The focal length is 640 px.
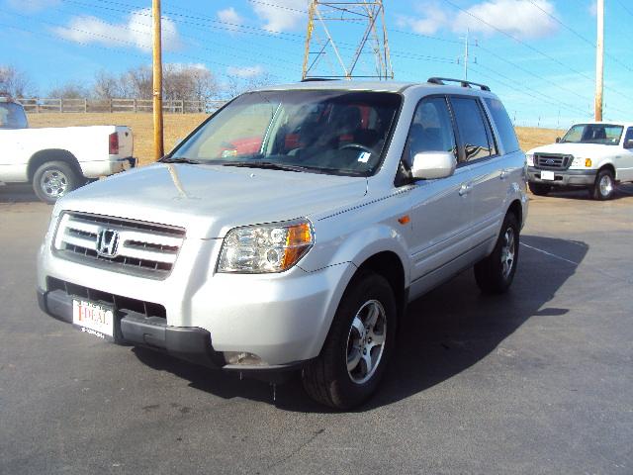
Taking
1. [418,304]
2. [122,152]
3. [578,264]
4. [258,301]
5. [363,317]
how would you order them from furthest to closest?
[122,152] → [578,264] → [418,304] → [363,317] → [258,301]

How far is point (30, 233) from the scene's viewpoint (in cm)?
909

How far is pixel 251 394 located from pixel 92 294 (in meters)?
1.11

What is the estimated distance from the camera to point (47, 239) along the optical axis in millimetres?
3719

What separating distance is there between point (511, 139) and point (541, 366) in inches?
111

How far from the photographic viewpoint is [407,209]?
3.99 meters

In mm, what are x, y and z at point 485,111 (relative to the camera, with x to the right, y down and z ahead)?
(1534, -1147, 5785)

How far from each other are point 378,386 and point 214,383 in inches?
39.9

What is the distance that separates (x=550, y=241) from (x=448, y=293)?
3777 mm

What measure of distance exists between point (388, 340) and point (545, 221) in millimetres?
8698

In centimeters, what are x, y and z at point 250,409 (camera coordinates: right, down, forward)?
(-37, 97, 361)

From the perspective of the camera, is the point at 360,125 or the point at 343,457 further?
the point at 360,125

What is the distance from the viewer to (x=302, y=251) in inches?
123

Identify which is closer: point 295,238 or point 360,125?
point 295,238

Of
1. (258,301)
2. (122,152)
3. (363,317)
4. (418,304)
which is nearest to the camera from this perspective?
(258,301)

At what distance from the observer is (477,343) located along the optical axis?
15.8ft

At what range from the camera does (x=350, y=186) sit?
12.0 ft

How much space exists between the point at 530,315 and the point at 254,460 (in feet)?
11.1

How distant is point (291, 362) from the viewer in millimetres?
3137

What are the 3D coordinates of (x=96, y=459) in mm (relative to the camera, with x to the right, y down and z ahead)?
(-1051, 1061, 3037)

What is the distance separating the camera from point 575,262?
7.93m

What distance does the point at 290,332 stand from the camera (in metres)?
3.05

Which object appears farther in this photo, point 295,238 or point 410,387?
point 410,387
